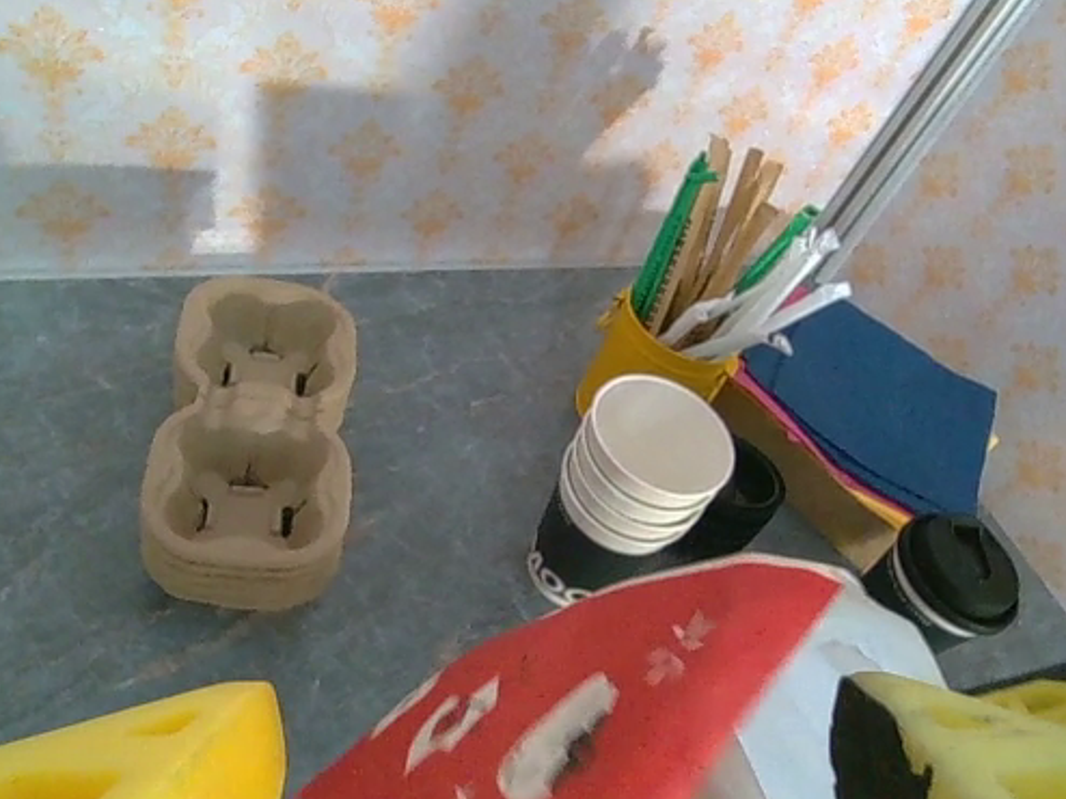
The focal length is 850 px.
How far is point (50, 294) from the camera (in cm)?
60.2
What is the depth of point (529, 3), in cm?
62.5
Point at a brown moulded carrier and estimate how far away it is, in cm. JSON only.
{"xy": [247, 469], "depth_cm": 50.0}
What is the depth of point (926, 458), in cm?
71.0
